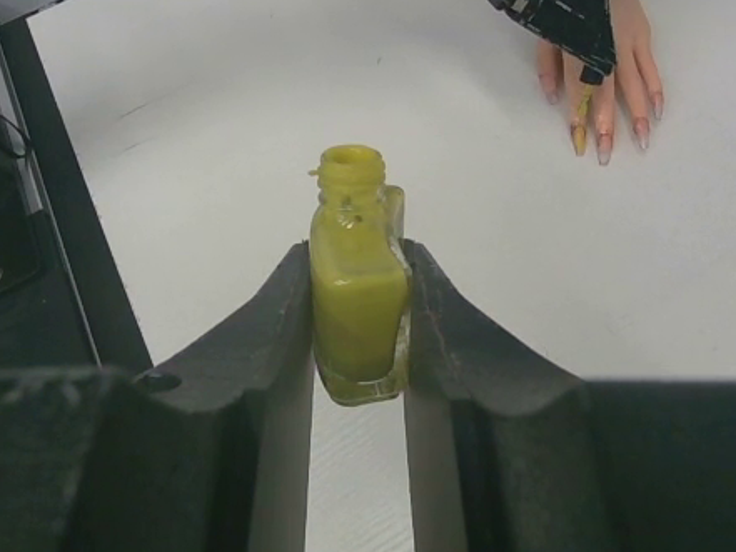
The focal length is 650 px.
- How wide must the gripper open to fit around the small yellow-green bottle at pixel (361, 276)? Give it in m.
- ~0.017 metres
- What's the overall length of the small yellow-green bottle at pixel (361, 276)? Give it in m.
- ~0.047 metres
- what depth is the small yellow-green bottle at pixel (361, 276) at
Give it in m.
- ~0.112 metres
